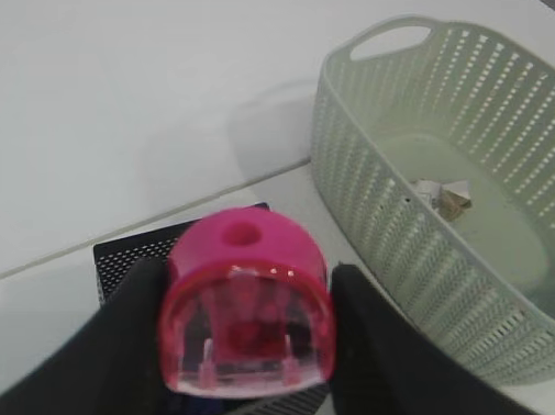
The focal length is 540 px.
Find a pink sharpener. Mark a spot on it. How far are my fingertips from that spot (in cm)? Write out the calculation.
Where the fingertips would meet: pixel (248, 301), depth ≈ 12.0 cm
Pink sharpener: pixel (248, 322), depth ≈ 10.6 cm
Ahead = object depth - fingertip depth = 10.6 - 12.0 = -1.4 cm
Right of the fingertips ≈ 0.0 cm
Down from the fingertips ≈ 0.0 cm
Distance = sqrt(ahead^2 + right^2 + down^2) = sqrt((-1.4)^2 + 0.0^2 + 0.0^2) = 1.4 cm
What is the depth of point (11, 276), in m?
0.30
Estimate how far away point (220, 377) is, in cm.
11.0
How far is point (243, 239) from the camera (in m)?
0.10
